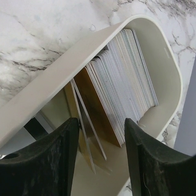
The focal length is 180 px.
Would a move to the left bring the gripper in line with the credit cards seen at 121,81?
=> No.
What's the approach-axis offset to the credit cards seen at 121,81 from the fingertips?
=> 3.6 centimetres along the approach axis.
